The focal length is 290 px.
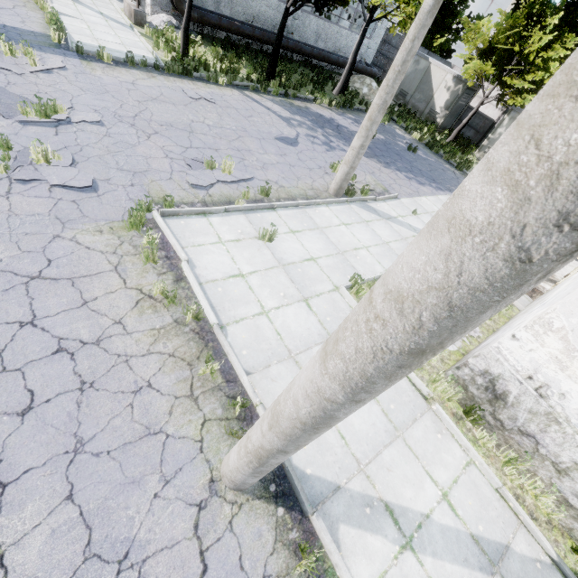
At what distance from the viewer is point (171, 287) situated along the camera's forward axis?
5.25 metres

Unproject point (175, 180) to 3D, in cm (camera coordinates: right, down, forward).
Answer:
(-288, -277, 734)

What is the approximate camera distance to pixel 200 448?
3805 mm

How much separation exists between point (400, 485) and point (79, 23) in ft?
62.5

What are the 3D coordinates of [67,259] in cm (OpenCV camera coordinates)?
(-376, -50, 491)

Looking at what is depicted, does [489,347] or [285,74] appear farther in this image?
[285,74]

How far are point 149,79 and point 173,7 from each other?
32.4ft

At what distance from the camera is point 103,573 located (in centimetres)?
286

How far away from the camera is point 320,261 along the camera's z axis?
720cm

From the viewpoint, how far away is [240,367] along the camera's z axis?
15.0 ft

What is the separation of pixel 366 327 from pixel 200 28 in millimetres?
23687

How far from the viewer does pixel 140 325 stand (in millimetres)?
4598

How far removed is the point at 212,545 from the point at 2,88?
1054 cm

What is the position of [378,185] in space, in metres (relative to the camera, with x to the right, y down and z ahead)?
(3.62, -4.16, 11.63)

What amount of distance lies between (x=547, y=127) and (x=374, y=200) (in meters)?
10.6

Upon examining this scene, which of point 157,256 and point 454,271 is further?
point 157,256

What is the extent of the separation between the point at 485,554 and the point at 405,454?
1540 mm

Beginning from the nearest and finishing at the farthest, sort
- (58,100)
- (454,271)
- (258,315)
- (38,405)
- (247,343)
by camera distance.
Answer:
(454,271) → (38,405) → (247,343) → (258,315) → (58,100)

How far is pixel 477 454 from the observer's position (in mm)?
4992

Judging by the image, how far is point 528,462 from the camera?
494 centimetres

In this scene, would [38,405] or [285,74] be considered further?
[285,74]

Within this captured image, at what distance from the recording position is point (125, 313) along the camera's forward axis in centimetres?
464

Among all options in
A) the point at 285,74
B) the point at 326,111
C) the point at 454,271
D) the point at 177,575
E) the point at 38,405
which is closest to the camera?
the point at 454,271
